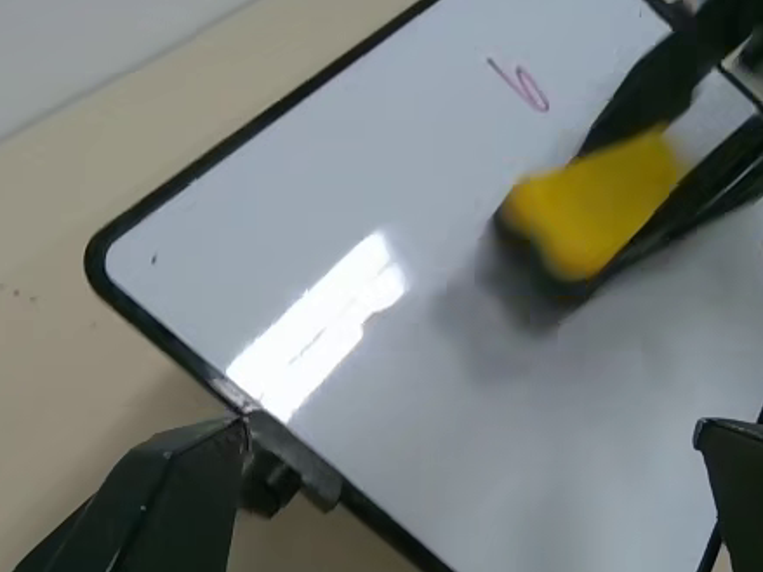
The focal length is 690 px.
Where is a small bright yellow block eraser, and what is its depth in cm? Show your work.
Position in the image: (579, 212)
Edge pixels: (571, 162), (634, 234)
Size in pixels = √((634 − 571)² + (234 − 162)²) = 96 px
Actual size ≈ 2.6 cm
Depth = focal length × actual size / size in pixels = 690 × 2.6 / 96 = 18.7 cm
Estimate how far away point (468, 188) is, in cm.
22.6
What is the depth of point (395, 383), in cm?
19.2
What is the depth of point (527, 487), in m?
0.197
